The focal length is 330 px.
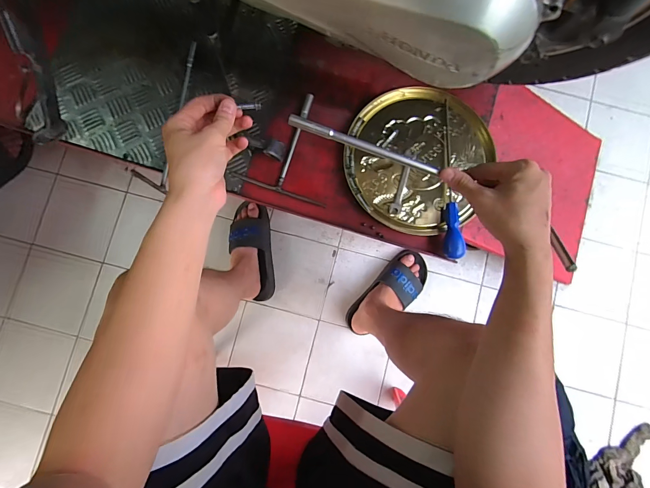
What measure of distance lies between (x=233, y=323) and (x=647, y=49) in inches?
35.81

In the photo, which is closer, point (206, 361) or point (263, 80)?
point (206, 361)

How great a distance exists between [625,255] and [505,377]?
0.928 meters

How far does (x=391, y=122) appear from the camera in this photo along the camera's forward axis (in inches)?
23.30

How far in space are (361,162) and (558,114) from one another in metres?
0.676

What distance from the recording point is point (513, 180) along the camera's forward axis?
33.0cm

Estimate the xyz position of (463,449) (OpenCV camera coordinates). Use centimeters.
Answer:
(13.1, 19.4, 31.1)

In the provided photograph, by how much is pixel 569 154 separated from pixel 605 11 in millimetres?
704

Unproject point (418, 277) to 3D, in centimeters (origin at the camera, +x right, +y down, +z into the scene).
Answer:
(24.4, 8.7, 85.9)

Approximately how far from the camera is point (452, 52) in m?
0.320

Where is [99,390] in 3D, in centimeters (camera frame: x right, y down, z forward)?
(-17.7, 11.5, 25.7)

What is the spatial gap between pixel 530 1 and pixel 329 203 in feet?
1.201

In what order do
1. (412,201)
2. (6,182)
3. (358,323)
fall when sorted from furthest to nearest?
(6,182) → (358,323) → (412,201)

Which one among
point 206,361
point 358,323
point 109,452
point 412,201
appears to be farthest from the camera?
point 358,323

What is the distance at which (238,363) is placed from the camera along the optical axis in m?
0.855

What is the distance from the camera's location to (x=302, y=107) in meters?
0.597

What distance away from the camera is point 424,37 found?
1.034ft

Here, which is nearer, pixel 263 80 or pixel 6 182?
pixel 263 80

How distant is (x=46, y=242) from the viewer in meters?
0.901

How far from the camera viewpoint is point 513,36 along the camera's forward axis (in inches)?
11.92

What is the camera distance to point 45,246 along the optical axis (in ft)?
2.942

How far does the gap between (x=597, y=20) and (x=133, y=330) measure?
52.9 centimetres

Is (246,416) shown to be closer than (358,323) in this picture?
Yes
